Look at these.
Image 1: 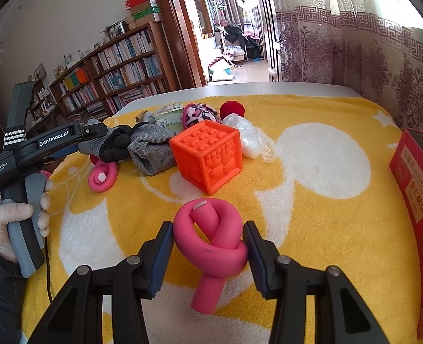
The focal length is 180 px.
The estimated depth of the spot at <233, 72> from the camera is 3.090 m.
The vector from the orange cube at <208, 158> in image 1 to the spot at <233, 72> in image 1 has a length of 3.531 m.
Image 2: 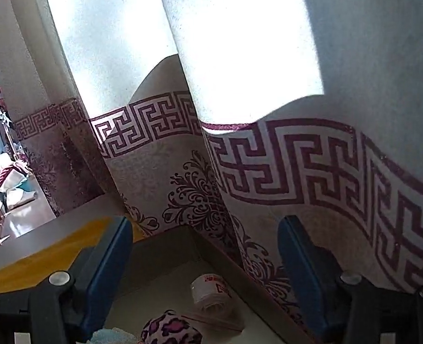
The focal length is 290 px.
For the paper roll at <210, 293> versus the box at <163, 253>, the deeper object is the box.
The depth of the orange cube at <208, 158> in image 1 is 0.158 m.
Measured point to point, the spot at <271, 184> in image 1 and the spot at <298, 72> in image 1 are 0.731 m apart.
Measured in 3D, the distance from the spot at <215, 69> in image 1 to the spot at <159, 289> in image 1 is 3.292 m.
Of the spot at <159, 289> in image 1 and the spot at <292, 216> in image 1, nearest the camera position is the spot at <159, 289> in image 1.
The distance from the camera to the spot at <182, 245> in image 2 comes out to 0.352 m.
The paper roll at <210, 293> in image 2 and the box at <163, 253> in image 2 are 0.114 m apart.
